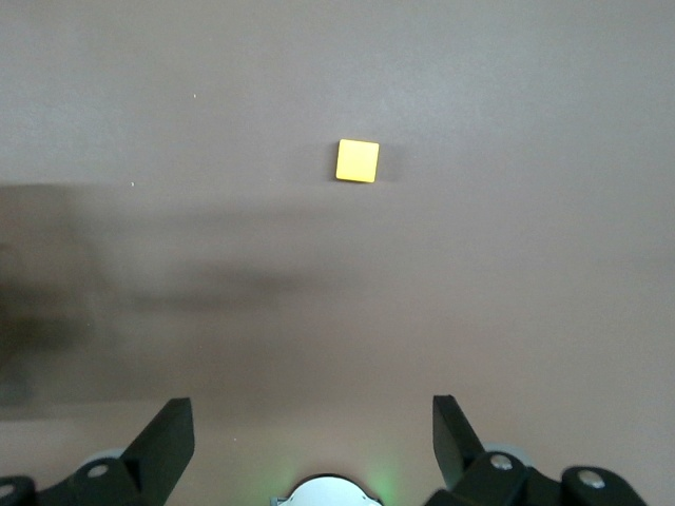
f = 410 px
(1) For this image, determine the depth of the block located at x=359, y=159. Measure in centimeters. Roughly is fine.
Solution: 53 centimeters
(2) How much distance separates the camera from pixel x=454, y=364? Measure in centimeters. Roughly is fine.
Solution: 64 centimeters
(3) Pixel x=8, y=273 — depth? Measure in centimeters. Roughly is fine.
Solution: 61 centimeters
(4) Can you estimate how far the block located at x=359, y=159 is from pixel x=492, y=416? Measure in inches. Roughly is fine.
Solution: 19 inches
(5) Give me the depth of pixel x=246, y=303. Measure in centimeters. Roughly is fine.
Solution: 62 centimeters
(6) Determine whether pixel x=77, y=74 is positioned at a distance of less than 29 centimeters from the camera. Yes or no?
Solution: no
